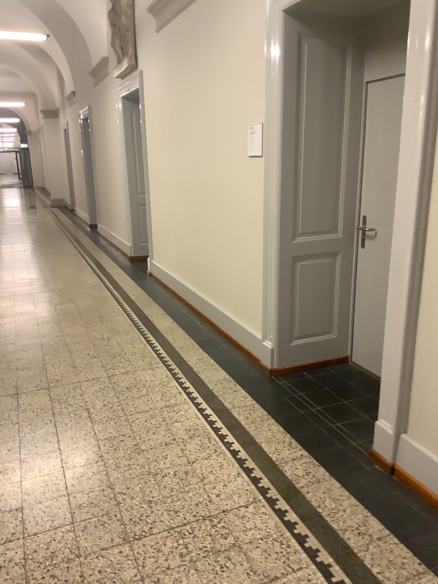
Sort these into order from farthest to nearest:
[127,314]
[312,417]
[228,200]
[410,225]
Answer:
1. [127,314]
2. [228,200]
3. [312,417]
4. [410,225]

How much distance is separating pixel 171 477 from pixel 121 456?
326 millimetres

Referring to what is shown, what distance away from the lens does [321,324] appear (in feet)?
11.7

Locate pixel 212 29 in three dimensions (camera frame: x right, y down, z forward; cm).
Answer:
(-5, -205, 388)

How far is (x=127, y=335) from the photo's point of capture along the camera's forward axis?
424 centimetres

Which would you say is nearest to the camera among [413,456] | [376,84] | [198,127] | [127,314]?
[413,456]

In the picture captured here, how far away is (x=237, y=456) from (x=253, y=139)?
2124mm

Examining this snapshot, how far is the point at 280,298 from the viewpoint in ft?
10.9

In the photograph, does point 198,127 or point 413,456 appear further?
point 198,127

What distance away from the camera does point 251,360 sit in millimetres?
3701

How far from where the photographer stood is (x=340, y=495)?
221cm

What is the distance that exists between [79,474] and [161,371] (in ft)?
4.03

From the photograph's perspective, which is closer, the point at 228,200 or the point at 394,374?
the point at 394,374

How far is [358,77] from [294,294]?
4.84 feet

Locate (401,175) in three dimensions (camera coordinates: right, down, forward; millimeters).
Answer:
(791, -474, 2084)

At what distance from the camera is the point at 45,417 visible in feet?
9.60

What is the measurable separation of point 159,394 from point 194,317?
1623mm

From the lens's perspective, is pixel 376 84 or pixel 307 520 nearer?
pixel 307 520

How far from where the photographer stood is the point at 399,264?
2.14 metres

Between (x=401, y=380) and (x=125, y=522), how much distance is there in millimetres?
1397

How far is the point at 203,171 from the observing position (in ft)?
14.4

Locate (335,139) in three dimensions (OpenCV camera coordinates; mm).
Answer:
(781, -976, 3221)

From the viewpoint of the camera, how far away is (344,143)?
323 cm
